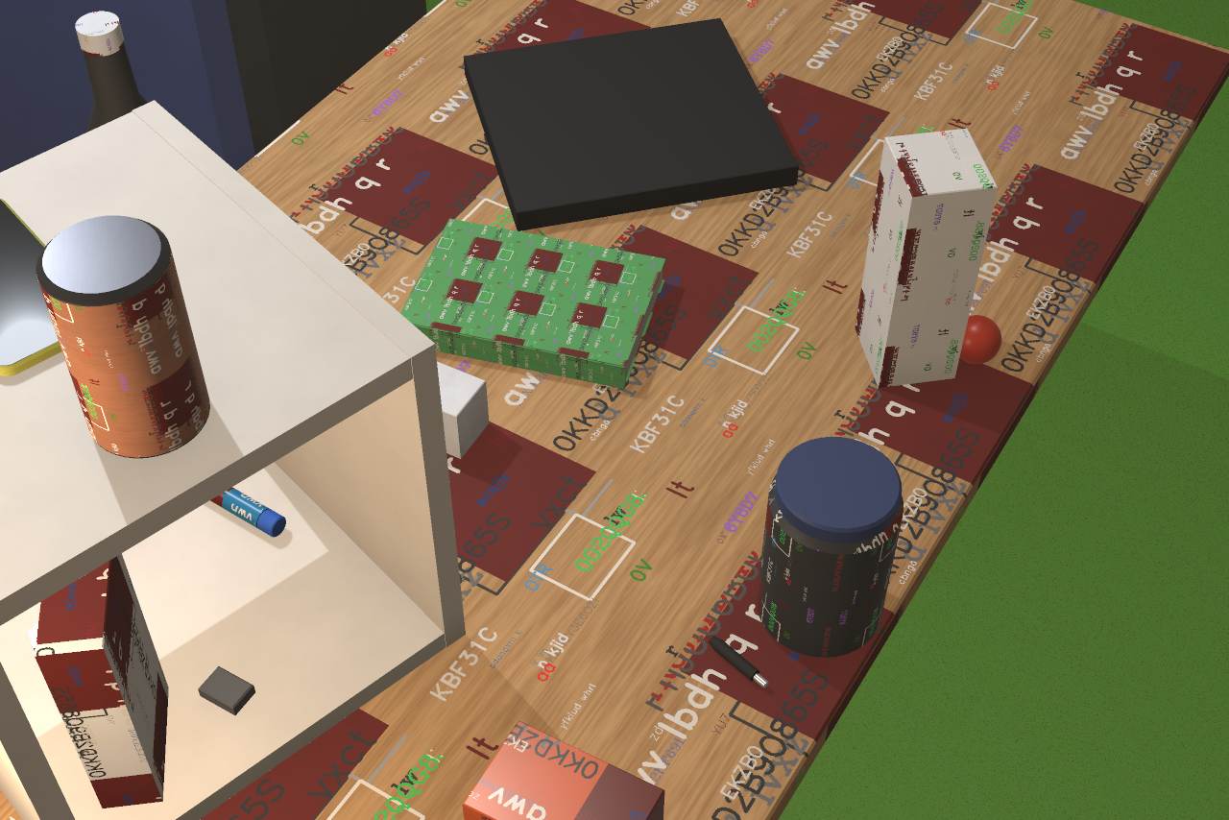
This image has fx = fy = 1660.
Of the pair the can @ (125, 334) and the box @ (625, 124), the one farther out is the box.
From where the picture was taken, point (1006, 230) is about 4.8 feet away.
Of the two, the plug @ (737, 661) and point (522, 167), the one nearest the camera is the plug @ (737, 661).
Of the book @ (536, 301) and point (437, 471), the one sitting further away is the book @ (536, 301).
The book @ (536, 301) and the plug @ (737, 661) are 1.2 feet apart.
The Euclidean distance from the box @ (625, 124) to the can @ (125, 334) measures 2.6 feet.
Along the camera's viewing axis, point (954, 651) is 7.4 feet out.
